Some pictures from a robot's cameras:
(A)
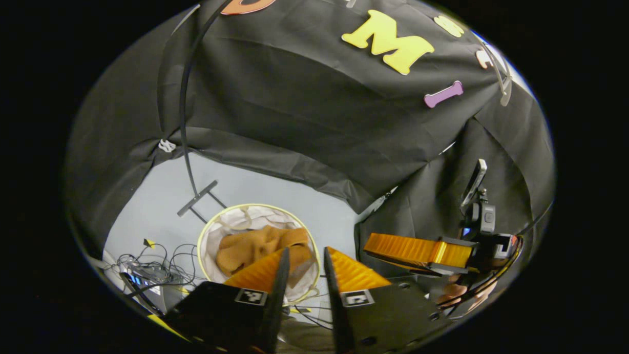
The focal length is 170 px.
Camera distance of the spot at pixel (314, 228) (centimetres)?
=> About 107.7 centimetres.
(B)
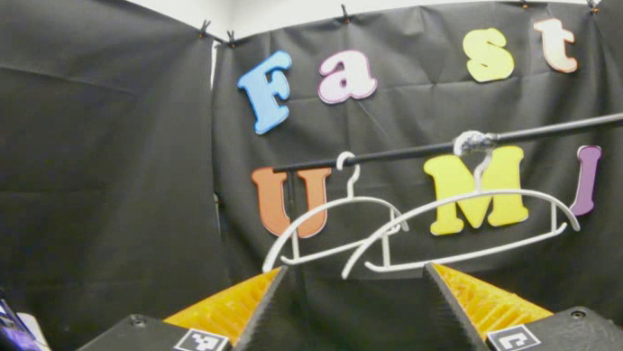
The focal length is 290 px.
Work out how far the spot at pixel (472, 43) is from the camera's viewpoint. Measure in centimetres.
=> About 77.3 centimetres.
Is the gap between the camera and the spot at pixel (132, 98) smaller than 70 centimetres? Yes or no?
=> No.
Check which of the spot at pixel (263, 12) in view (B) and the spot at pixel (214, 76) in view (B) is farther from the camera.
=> The spot at pixel (263, 12) in view (B).
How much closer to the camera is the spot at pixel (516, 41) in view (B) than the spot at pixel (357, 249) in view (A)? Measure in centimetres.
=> 38.7 centimetres.
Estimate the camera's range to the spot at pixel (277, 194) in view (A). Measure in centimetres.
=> About 114.9 centimetres.
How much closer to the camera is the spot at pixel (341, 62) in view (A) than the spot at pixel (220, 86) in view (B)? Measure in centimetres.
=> 71.2 centimetres.
